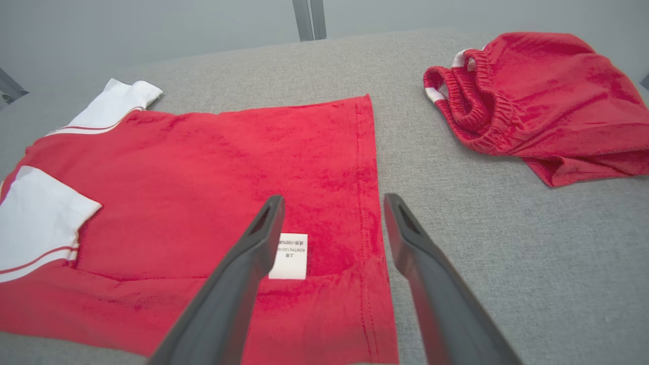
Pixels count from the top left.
The camera sees point <91, 188> at a depth of 250 mm.
Point <553, 252> is at a depth of 177 mm.
Seen from the camera, point <161, 194> lies further off than point <302, 251> by about 54 mm.
The camera depth at point <65, 352> is 185 mm.
